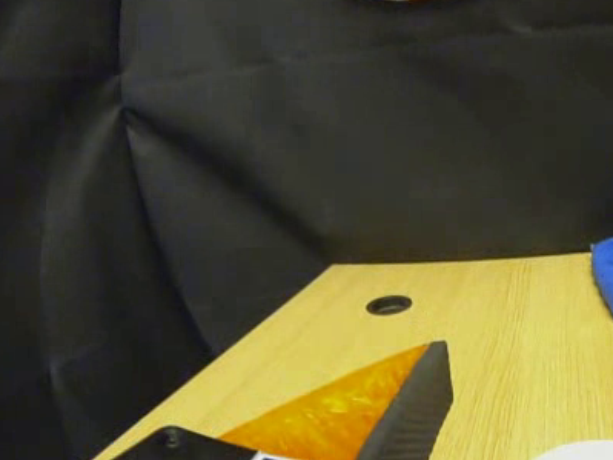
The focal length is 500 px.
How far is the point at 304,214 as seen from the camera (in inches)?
28.47

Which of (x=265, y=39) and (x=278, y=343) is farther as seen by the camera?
(x=265, y=39)

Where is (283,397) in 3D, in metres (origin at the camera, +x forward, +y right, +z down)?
(0.432, -0.036, 0.169)

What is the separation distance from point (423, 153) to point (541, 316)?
0.28m

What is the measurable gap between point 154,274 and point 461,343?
1.651ft

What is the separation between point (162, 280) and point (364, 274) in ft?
1.10

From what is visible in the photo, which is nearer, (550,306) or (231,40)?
(550,306)

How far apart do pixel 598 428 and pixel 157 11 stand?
77.3 centimetres

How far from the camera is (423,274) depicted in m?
0.65

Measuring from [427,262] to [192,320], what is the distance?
426 millimetres

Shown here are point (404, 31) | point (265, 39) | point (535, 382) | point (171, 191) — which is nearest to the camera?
point (535, 382)

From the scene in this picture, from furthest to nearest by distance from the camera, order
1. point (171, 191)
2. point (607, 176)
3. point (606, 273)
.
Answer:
point (171, 191) > point (607, 176) > point (606, 273)

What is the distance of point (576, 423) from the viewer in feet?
0.94

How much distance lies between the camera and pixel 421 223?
2.143 ft

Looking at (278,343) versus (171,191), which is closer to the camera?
(278,343)

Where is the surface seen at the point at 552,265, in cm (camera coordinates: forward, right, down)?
(56.5, 30.5, 5.7)

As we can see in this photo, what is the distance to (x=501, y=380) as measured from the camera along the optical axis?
37.6 centimetres

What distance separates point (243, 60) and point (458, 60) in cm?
30.8

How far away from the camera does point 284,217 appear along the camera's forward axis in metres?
0.74

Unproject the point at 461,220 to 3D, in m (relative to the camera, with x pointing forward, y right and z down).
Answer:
(0.624, 0.203, -0.013)

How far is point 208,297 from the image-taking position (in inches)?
31.98

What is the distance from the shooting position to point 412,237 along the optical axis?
67.0 cm

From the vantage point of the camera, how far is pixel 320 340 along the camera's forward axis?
0.54 meters
